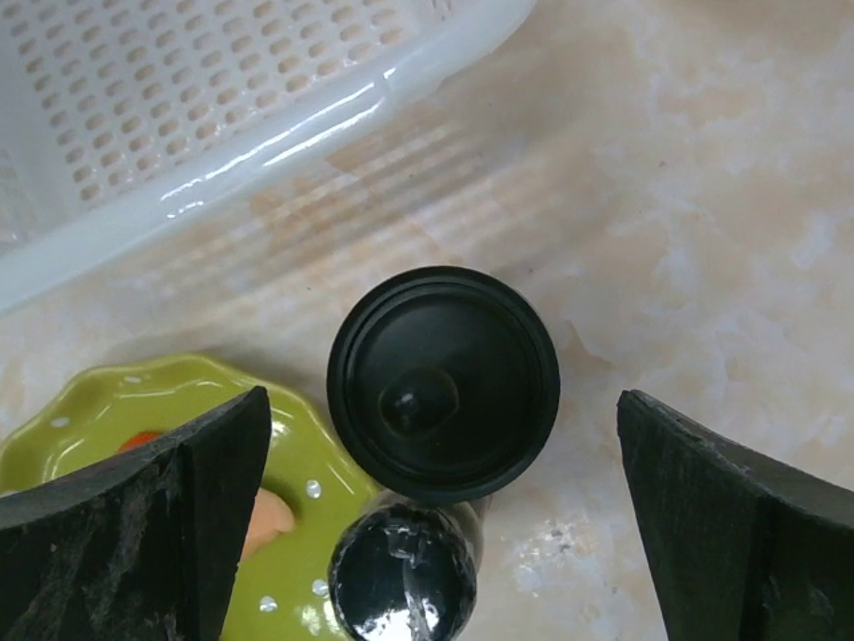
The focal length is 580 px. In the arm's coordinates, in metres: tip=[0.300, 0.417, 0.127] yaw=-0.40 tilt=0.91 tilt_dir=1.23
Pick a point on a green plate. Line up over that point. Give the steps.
Green plate: at (118, 401)
Where the gripper would land: (442, 403)
Error right in the image ≈ -0.157 m
Error up in the image ≈ -0.010 m
Image right, in the arm's axes = (cos(yaw), sin(yaw)) = (cos(-0.40), sin(-0.40)) = (0.921, -0.389)
Image up, in the arm's axes = (-sin(yaw), cos(yaw)) = (0.389, 0.921)
Move = error right × image right + error up × image up = -0.157 × (0.921, -0.389) + (-0.010) × (0.389, 0.921) = (-0.148, 0.052) m
Goal = tip + move = (0.300, 0.417) + (-0.148, 0.052) = (0.152, 0.469) m
Distance to move = √((-0.148)² + 0.052²) = 0.157 m
Already lined up (within 0.02 m)? 0.157 ≥ 0.02, so no
